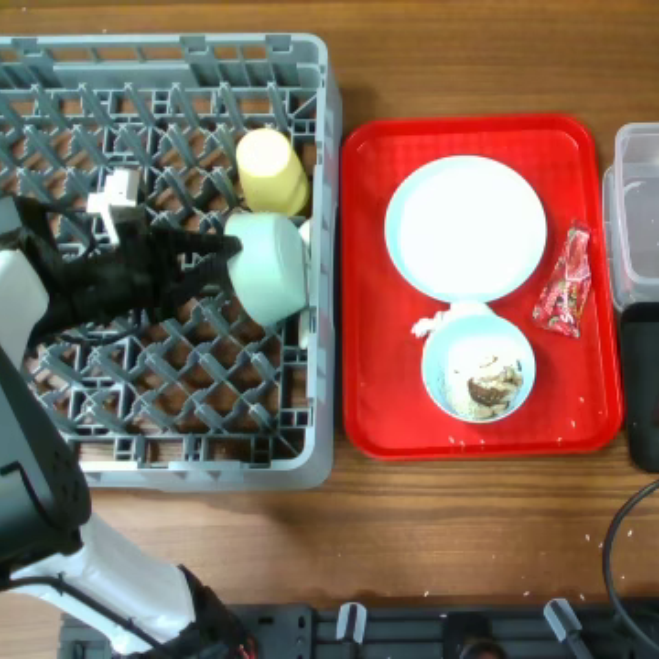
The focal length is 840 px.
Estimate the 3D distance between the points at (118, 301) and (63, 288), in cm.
5.8
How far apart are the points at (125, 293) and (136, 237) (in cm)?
5.3
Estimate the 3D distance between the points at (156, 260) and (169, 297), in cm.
3.5
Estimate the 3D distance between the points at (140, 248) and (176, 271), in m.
0.042
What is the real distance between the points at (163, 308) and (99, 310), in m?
0.058
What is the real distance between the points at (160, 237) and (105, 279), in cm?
6.3
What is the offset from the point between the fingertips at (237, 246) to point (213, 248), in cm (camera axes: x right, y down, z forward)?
-2.1, 0.2, -0.5
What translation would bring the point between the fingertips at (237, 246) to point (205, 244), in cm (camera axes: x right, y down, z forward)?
-2.6, 0.0, -1.6
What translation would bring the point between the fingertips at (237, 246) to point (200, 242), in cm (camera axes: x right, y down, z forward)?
-3.0, -0.2, -1.9
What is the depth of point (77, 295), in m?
0.725
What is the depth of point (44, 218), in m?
0.758
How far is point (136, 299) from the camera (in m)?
0.749
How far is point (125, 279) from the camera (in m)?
0.739
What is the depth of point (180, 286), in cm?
75.3
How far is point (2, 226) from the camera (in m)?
0.715
